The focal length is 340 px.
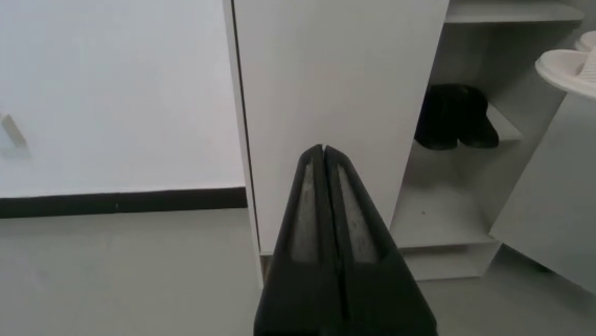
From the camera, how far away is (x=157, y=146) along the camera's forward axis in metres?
0.781

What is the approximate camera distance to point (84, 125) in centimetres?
73.6

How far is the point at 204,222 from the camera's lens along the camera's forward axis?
2.848ft

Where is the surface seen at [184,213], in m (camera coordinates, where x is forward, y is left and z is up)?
(0.887, 0.299, -0.117)

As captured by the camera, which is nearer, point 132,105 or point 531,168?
point 531,168

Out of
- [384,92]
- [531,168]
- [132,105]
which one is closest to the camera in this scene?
[384,92]

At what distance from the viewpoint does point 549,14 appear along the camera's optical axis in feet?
1.550

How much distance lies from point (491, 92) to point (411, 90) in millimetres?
346

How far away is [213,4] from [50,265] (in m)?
0.695

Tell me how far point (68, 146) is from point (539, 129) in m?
0.941

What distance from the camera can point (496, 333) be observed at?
0.693 metres

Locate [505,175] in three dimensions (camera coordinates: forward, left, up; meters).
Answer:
(0.652, -0.396, -0.014)

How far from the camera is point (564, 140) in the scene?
1.697 feet

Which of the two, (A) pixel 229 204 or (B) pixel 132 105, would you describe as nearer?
(B) pixel 132 105

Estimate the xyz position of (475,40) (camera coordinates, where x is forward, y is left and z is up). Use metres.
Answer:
(0.698, -0.361, 0.261)

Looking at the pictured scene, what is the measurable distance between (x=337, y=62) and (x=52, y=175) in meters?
0.764

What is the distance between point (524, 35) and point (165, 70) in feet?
2.184

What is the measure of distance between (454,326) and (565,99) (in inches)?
18.85

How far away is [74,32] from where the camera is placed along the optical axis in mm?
625

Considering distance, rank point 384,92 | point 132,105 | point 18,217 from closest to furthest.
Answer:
point 384,92
point 132,105
point 18,217

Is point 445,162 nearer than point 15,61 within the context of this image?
No

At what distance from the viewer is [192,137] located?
2.546 feet

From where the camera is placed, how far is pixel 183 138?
0.776 m
